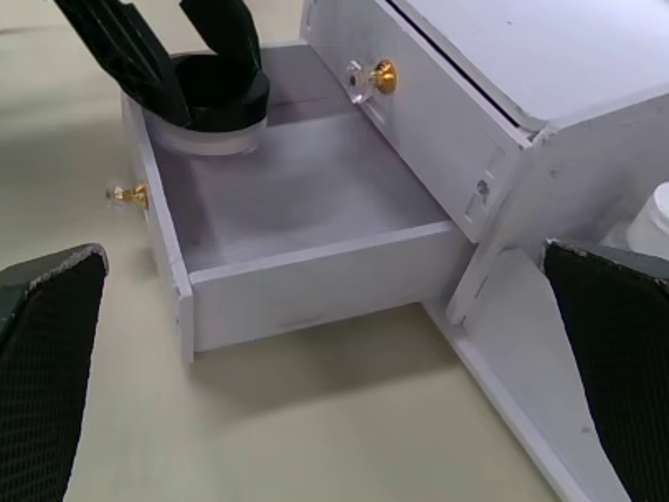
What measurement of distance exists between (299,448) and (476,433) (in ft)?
0.238

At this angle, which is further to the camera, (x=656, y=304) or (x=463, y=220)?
(x=463, y=220)

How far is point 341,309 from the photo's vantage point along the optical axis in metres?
0.273

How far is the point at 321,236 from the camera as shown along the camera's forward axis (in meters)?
0.301

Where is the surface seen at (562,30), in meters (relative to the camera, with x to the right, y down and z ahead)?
(0.089, -0.086, 0.257)

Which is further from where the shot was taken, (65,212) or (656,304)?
(65,212)

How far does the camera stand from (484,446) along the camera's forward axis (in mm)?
269

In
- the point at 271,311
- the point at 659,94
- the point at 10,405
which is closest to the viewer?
the point at 10,405

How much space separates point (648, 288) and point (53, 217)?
0.912 ft

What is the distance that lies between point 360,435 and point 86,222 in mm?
159

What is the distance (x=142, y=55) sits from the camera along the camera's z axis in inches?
9.65

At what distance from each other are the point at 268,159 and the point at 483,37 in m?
0.127

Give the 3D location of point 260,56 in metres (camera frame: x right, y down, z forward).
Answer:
(-0.035, -0.091, 0.297)

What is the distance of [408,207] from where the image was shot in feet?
1.053

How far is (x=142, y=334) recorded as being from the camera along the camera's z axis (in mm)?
269

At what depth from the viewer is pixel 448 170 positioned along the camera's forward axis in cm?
24.7

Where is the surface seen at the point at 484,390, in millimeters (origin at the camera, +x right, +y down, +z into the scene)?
(60, 56, 275)

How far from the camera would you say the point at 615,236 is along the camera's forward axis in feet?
0.778

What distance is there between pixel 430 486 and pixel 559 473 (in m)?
0.047

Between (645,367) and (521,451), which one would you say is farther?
(521,451)

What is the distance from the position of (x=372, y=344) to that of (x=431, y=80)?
116 millimetres

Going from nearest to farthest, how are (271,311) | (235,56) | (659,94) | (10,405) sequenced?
(10,405), (659,94), (271,311), (235,56)

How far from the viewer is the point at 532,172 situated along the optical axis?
21.9 cm
